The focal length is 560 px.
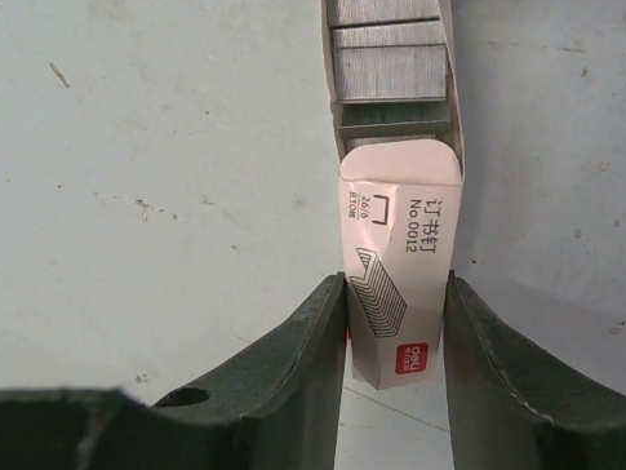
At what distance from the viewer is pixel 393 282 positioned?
0.132 m

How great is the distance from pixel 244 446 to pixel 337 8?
101 millimetres

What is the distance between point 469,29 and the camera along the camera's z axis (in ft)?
0.427

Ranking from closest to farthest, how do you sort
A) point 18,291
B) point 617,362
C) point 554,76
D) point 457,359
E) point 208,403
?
1. point 208,403
2. point 457,359
3. point 554,76
4. point 617,362
5. point 18,291

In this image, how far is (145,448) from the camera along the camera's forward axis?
0.130 feet

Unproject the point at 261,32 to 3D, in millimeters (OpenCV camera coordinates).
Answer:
(-12, -50, 140)

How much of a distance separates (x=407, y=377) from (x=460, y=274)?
3.3 centimetres

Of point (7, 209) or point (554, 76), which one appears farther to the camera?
point (7, 209)

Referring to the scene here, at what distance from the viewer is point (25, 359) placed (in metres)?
0.191

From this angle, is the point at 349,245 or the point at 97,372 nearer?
the point at 349,245

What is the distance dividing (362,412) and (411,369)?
4.2 centimetres

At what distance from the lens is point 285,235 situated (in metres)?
0.159

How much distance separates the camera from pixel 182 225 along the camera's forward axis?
163 mm

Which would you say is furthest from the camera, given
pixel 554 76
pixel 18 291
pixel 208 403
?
pixel 18 291

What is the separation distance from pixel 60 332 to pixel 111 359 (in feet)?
0.057

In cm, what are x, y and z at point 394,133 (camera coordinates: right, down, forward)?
(1.9, -2.4, 12.8)

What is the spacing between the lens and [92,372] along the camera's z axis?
18.9cm

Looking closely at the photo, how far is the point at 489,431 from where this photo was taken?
7.0 centimetres

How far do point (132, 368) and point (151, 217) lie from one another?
0.053m

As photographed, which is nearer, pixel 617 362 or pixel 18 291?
pixel 617 362

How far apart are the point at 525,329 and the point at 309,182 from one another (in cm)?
7.6

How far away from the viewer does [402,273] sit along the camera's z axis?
0.431 feet

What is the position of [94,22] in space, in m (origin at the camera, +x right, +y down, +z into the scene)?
(-0.053, -0.053, 0.147)
